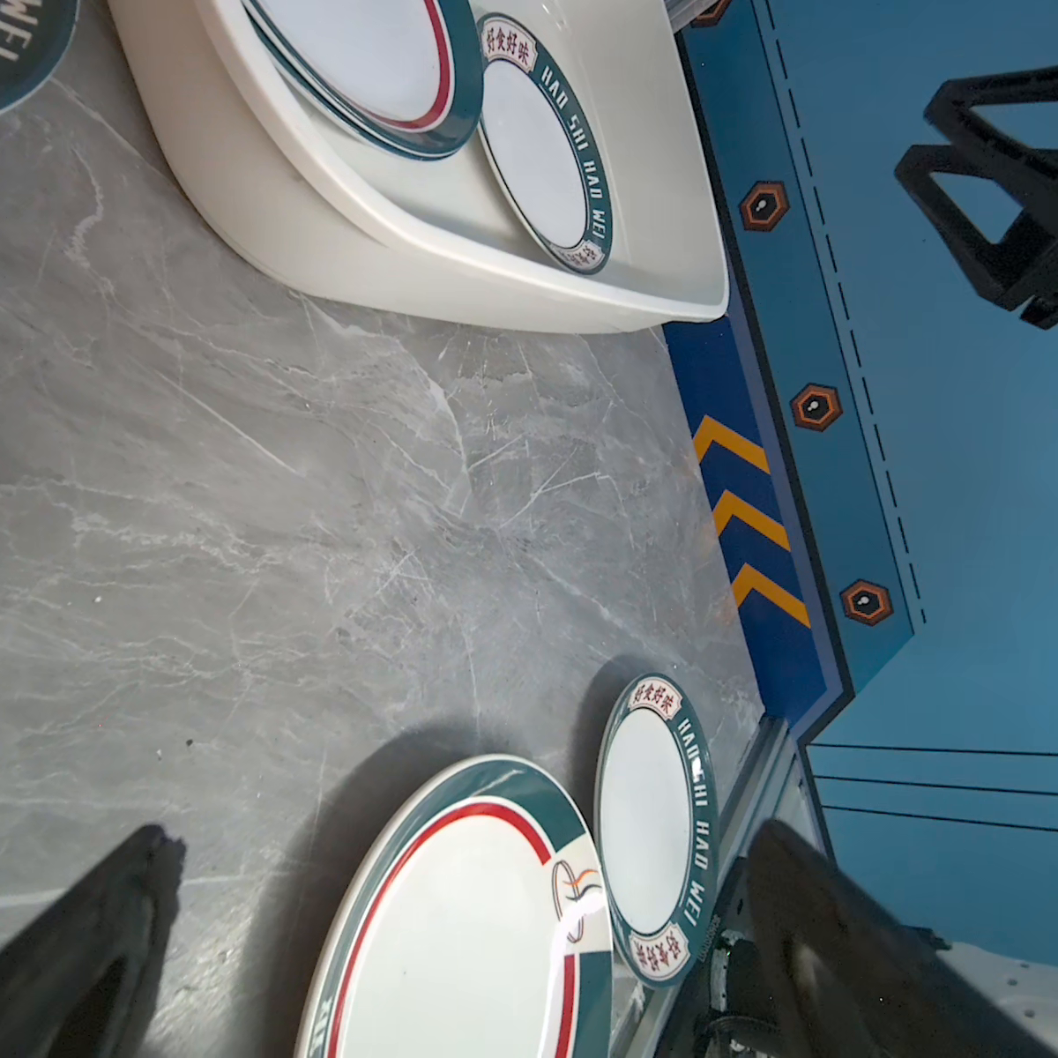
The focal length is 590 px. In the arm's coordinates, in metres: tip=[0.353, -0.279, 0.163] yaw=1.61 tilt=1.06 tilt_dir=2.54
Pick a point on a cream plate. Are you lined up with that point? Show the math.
Cream plate: at (652, 769)
Going straight down, the gripper lands at: (119, 794)
Error right in the image ≈ 0.359 m
Error up in the image ≈ -0.013 m, after correcting for the viewing angle (in raw pixels, the point is above the landing spot)
Image right, in the arm's axes = (cos(yaw), sin(yaw)) = (cos(1.61), sin(1.61)) = (-0.039, 0.999)
Image up, in the arm's axes = (-sin(yaw), cos(yaw)) = (-0.999, -0.039)
Move = error right × image right + error up × image up = 0.359 × (-0.039, 0.999) + (-0.013) × (-0.999, -0.039) = (-0.001, 0.359) m
Goal = tip + move = (0.353, -0.279) + (-0.001, 0.359) = (0.352, 0.080) m
Length of the move = √((-0.001)² + 0.359²) = 0.359 m
Lined up (within 0.02 m)? 0.359 ≥ 0.02, so no
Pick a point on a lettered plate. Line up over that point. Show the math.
Lettered plate: at (464, 960)
Going straight down, the gripper lands at: (119, 794)
Error right in the image ≈ 0.165 m
Error up in the image ≈ -0.082 m
Image right, in the arm's axes = (cos(yaw), sin(yaw)) = (cos(1.61), sin(1.61)) = (-0.039, 0.999)
Image up, in the arm's axes = (-sin(yaw), cos(yaw)) = (-0.999, -0.039)
Move = error right × image right + error up × image up = 0.165 × (-0.039, 0.999) + (-0.082) × (-0.999, -0.039) = (0.075, 0.168) m
Goal = tip + move = (0.353, -0.279) + (0.075, 0.168) = (0.428, -0.111) m
Length of the move = √(0.075² + 0.168²) = 0.184 m
Lined up before the move (within 0.02 m)? 0.184 ≥ 0.02, so no
